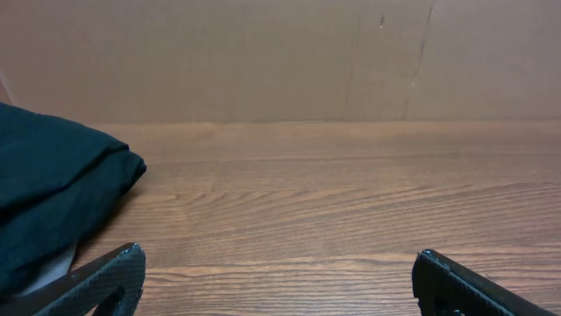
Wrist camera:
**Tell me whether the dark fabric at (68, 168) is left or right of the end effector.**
left

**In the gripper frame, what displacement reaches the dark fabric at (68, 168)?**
21.9 centimetres left, 6.4 centimetres down, 18.5 centimetres forward

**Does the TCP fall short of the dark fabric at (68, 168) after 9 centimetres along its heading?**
yep

